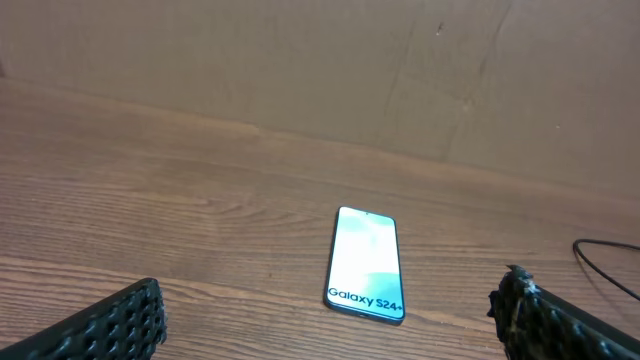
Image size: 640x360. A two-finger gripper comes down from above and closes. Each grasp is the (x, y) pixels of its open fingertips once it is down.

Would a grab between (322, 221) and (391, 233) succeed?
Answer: No

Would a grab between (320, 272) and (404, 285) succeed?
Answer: Yes

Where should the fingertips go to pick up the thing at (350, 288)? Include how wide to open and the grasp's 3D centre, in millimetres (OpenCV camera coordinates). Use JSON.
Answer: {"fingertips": [[323, 250], [403, 270]], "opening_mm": 90, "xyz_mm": [46, 86, 352]}

